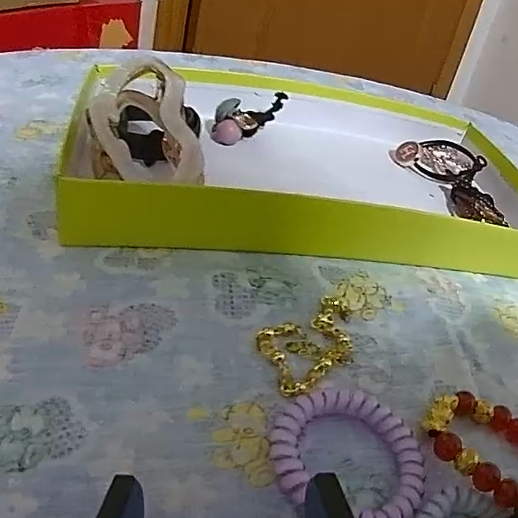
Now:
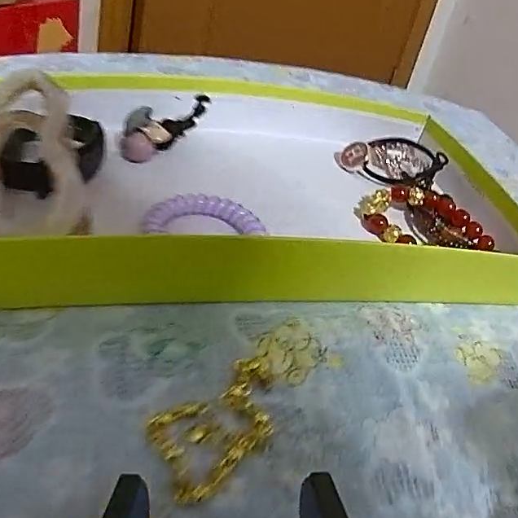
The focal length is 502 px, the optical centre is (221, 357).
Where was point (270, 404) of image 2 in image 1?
[350, 332]
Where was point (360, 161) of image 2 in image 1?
[411, 158]
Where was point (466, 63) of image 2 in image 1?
[503, 80]
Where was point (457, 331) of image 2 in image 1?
[494, 296]
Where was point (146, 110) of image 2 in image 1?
[235, 101]
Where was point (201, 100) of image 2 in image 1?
[279, 97]
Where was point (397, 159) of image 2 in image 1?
[442, 158]
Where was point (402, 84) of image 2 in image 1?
[442, 96]
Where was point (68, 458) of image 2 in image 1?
[191, 357]
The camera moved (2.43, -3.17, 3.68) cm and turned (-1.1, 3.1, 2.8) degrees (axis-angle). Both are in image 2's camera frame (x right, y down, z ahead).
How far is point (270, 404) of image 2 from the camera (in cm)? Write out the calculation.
In image 1: (350, 332)
Lens distortion: small
With the camera's turn undone = (350, 332) rotated by (1.1, -3.1, -2.8) degrees = (320, 317)
Disparity in y = 317 - 404 = -87 px
Pixels from centre = 317 - 357 = -40 px
Depth = (focal length * move down - pixels from centre * move ahead) / disparity = (502 * (-3.17) - (-40) * 3.68) / (-87) = (-1591.34 - (-147.2)) / (-87) = -1444.14 / (-87) = 16.6 cm
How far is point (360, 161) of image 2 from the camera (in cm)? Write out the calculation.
In image 1: (411, 158)
Lens distortion: too large to triangulate
Depth by eye ≈ 27.0 cm
